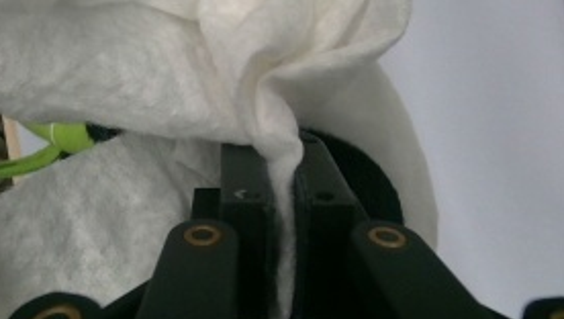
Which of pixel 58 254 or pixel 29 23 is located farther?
pixel 58 254

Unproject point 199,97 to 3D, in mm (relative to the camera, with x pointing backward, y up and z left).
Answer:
(-103, 15, 20)

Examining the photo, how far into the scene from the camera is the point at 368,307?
2.56 inches

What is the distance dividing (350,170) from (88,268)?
0.083m

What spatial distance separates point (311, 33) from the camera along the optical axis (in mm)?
109

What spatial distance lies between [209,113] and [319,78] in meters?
0.026

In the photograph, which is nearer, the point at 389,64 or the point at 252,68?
the point at 252,68

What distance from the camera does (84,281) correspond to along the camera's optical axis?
0.404ft

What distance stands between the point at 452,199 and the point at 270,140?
0.193 meters

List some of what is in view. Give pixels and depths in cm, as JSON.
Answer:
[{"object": "crumpled white wipe", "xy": [201, 39], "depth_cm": 11.7}]

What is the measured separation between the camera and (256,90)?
97 mm

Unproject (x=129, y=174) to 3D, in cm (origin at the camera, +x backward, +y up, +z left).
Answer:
(-13.5, -0.5, 4.8)

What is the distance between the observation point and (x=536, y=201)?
26.7cm

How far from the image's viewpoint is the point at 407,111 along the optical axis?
0.268 meters

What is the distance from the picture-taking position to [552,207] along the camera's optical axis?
0.267 meters

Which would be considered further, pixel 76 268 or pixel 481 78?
pixel 481 78

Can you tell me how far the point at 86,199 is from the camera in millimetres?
133

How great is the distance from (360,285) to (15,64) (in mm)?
84
